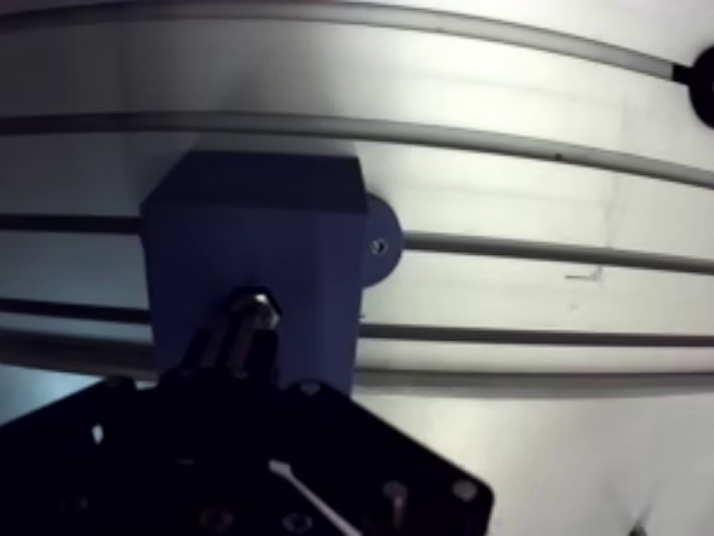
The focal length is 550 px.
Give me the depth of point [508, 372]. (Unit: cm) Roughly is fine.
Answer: 29
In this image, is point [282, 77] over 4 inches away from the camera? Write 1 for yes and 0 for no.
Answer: 1
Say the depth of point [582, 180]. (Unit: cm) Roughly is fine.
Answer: 24
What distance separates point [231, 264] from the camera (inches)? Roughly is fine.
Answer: 7
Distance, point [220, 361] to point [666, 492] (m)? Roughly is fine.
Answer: 0.36
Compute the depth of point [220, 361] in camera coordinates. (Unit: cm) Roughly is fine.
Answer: 14
